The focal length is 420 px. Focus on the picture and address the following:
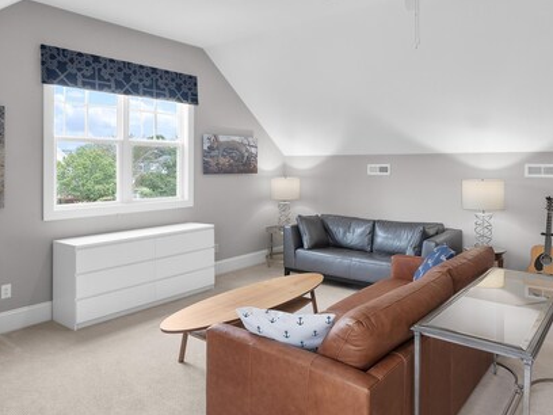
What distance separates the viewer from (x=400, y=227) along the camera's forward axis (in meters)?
4.94

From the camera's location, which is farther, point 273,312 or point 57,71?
point 57,71

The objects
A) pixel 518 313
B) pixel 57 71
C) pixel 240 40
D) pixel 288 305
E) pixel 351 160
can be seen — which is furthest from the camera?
pixel 351 160

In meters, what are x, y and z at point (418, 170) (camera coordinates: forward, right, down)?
(5.12, 1.79, -0.47)

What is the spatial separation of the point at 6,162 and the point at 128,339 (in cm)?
184

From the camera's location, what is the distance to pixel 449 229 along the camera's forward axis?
4.76 metres

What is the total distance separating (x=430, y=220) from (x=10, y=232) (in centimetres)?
434

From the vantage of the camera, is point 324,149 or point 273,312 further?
point 324,149

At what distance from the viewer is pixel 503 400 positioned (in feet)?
8.17

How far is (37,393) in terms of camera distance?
2899 mm

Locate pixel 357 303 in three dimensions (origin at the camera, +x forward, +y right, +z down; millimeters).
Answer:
(3081, 600, 697)

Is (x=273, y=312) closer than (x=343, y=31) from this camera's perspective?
Yes

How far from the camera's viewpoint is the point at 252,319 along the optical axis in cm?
196

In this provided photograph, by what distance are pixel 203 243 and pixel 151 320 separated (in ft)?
3.48

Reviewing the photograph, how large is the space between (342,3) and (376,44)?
0.62 meters

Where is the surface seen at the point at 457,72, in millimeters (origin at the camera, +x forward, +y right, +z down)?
(3890, 1770, -1318)

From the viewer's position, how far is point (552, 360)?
2922 millimetres

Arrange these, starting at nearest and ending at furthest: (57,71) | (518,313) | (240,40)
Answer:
(518,313)
(57,71)
(240,40)

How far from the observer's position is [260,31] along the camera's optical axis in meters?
4.49

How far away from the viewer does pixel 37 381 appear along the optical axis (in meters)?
3.05

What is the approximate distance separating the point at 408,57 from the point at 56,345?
401cm

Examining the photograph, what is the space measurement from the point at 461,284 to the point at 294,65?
3.28 m

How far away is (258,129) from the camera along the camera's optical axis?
6.05m
